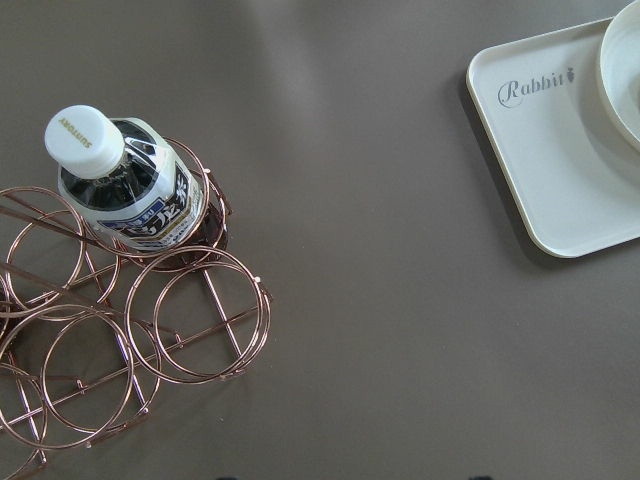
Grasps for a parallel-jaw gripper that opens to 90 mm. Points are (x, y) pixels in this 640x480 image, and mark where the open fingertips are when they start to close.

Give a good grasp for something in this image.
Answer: [[29, 404], [68, 380]]

